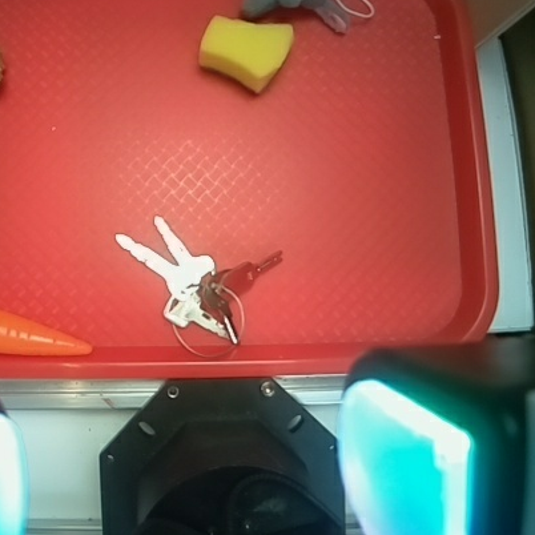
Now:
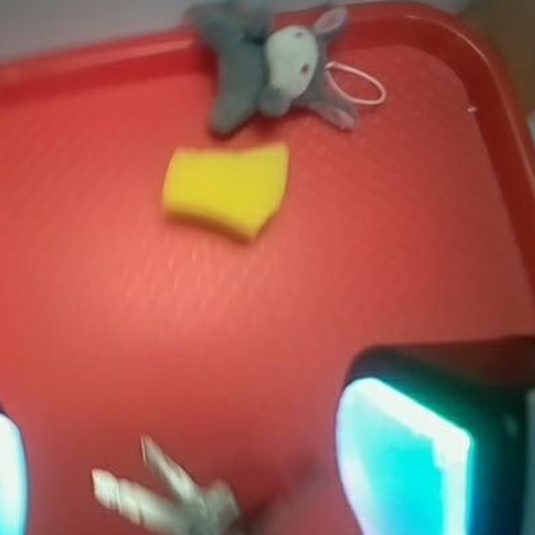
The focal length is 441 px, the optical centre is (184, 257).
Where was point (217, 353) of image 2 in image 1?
[219, 168]
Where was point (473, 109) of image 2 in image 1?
[438, 37]
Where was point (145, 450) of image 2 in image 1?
[157, 226]
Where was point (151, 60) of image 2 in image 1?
out of view
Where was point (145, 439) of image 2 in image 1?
[158, 219]
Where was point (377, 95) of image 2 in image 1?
[367, 11]
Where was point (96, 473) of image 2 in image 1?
[119, 236]
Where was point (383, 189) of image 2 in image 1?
[359, 79]
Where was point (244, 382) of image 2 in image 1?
[234, 191]
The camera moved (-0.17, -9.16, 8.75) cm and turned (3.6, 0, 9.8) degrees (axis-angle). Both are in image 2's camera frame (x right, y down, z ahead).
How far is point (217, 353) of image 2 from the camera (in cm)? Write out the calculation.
In image 1: (219, 168)
Lens distortion: small
Corrected for the turn = (219, 168) rotated by (-3.6, 0, -9.8) degrees = (205, 192)
Shift in y = 192 - 353 = -161 px
Pixels from centre = 192 - 257 = -65 px
Depth = (focal length · move down - pixels from centre · move ahead) / shift = (441 · (-9.16) - (-65) · 8.75) / (-161) = (-4039.56 - (-568.75)) / (-161) = -3470.81 / (-161) = 21.6 cm
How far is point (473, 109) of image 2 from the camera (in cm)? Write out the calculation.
In image 1: (438, 37)
Lens distortion: too large to triangulate
Estimated depth ≈ 23.7 cm
